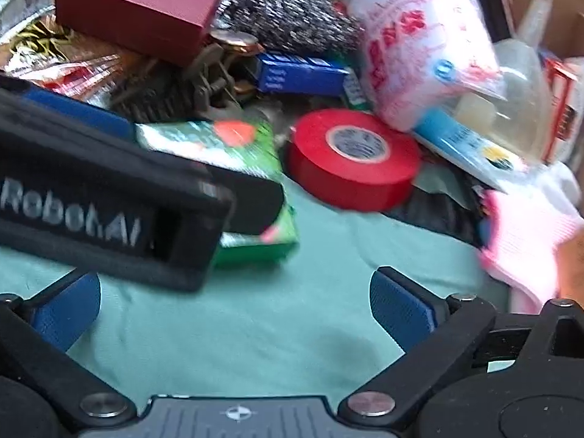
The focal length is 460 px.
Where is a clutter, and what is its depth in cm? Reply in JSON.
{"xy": [348, 159], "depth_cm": 23.7}
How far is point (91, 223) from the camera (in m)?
0.070
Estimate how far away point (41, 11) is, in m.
0.227
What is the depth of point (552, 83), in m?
0.242
